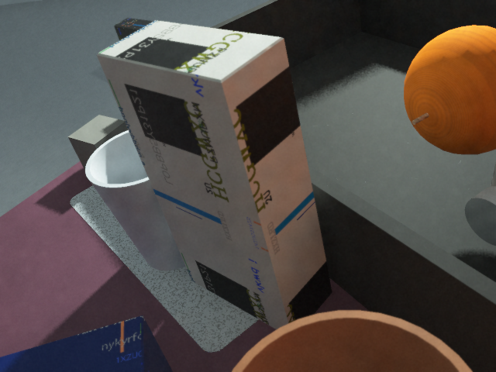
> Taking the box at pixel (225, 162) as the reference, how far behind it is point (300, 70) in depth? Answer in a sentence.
Taking the box at pixel (225, 162) as the reference, point (300, 70) is farther away by 310 millimetres.
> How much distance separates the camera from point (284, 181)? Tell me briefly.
The distance from the camera to point (284, 181) is 251 millimetres.
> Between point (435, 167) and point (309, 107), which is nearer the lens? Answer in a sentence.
In this photo, of point (309, 107) and point (435, 167), the one closer to the camera is point (435, 167).
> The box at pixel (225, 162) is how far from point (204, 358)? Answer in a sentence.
The vector from point (204, 358) to the box at pixel (225, 162) has a length of 128 millimetres.
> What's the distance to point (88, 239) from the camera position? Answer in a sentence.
In this image, the depth of point (88, 239) is roughly 411 millimetres.
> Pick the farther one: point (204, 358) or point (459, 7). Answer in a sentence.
Measured from the camera, the farther of point (204, 358) and point (459, 7) is point (459, 7).
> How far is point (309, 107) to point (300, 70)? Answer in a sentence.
In the real scene, point (309, 107) and point (300, 70) are separated by 75 millimetres, point to point.
